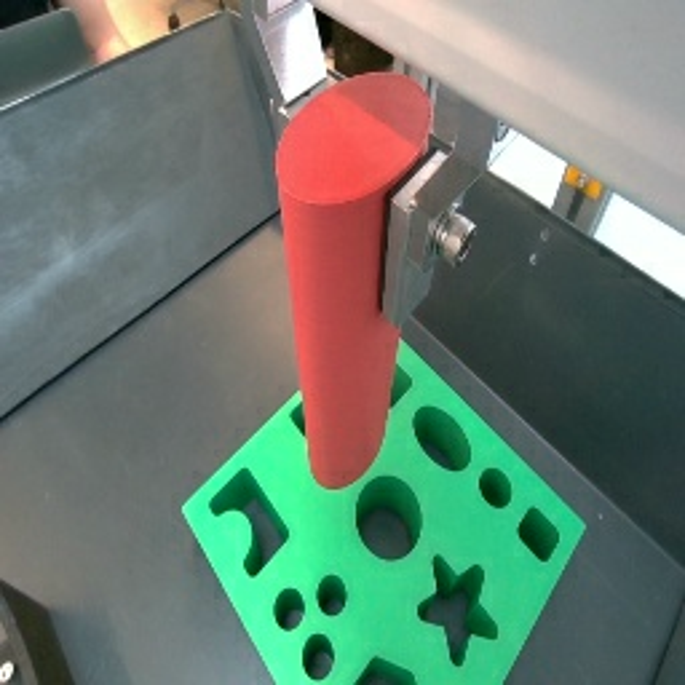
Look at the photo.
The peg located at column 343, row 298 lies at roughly 12.8 cm from the camera.
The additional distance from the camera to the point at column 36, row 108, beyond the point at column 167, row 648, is 9.8 cm.
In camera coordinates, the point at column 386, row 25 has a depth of 8.6 cm.
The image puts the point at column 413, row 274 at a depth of 12.2 cm.
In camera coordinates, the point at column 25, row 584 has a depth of 35.7 cm.
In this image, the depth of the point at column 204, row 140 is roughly 53.2 cm.
